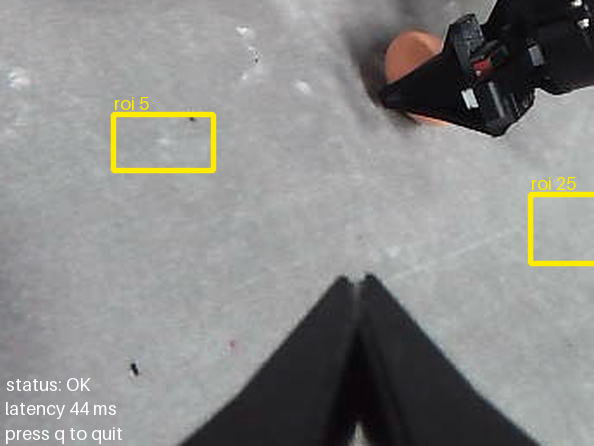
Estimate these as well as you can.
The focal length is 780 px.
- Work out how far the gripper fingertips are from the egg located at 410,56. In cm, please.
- 33.7 centimetres
